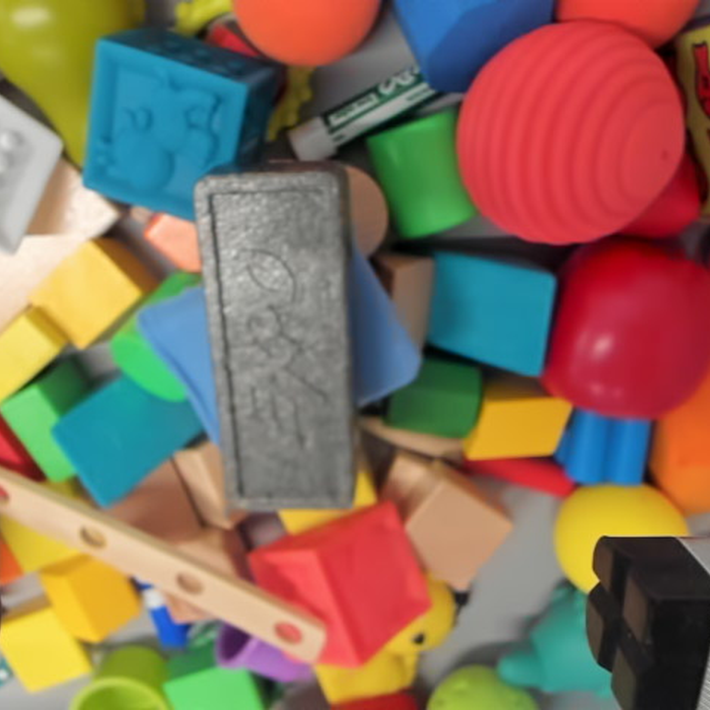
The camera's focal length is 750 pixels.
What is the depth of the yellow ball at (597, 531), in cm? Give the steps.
Actual size ≈ 5.7 cm
Opposite edges: (557, 555), (661, 494)
Size in pixels = sqrt((661 - 557)^2 + (555 - 494)^2) = 121 px
Distance from the camera = focal length * actual size / size in pixels = 750 * 5.7 / 121 = 35.3 cm
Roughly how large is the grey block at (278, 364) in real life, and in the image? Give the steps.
Actual size ≈ 12.7 cm
Opposite edges: (270, 166), (285, 508)
Size in pixels = sqrt((285 - 270)^2 + (508 - 166)^2) = 342 px
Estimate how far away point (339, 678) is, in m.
0.397
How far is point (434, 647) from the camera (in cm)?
43.2
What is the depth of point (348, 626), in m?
0.327
